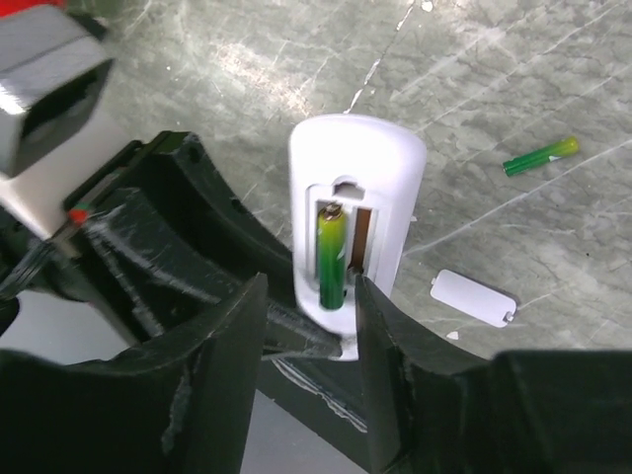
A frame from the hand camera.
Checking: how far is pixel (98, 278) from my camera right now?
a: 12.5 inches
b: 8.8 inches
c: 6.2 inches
c

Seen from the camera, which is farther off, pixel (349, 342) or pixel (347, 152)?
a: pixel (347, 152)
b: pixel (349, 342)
b

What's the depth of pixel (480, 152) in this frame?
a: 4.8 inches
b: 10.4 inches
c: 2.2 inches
b

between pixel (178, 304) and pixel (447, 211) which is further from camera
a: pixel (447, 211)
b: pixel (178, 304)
a

